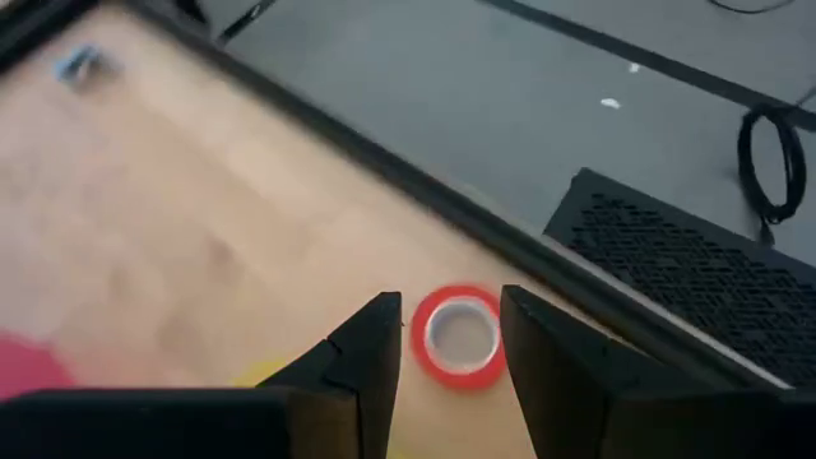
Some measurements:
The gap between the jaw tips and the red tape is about 13.4 cm.
